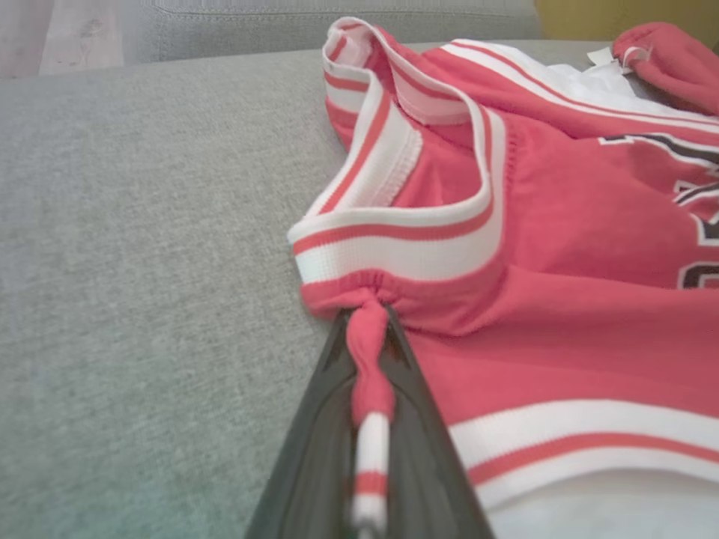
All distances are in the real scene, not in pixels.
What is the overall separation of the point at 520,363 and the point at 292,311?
2.43 inches

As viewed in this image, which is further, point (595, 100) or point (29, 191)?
point (595, 100)

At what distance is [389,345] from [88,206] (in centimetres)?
10.7

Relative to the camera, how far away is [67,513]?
0.067 meters

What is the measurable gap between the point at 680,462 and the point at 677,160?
0.356 ft

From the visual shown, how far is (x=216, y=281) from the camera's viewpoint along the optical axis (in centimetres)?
10.3

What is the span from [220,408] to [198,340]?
0.062ft

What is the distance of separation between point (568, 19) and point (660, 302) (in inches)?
24.93

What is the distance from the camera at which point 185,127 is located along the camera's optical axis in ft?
0.503

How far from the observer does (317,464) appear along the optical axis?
2.34 inches

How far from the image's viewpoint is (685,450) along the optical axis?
0.076 meters

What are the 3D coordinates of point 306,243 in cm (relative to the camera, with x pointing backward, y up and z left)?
(-10.0, 0.7, 1.4)

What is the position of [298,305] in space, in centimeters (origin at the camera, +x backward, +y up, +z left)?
(-10.1, -1.0, 1.7)

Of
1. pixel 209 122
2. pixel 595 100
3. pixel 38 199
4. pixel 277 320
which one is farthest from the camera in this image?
pixel 595 100

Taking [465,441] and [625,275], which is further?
[625,275]

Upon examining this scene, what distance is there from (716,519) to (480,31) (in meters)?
0.553

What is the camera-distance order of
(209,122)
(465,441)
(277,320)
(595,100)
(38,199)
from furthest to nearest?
(595,100) → (209,122) → (38,199) → (277,320) → (465,441)

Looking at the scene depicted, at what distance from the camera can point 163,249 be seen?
109 mm

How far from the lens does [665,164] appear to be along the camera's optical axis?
0.128m

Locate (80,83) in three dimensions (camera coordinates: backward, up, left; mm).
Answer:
(-178, 91, 136)

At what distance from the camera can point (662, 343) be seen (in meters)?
0.097

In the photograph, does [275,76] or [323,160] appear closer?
[323,160]

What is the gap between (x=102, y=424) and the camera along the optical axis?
77mm
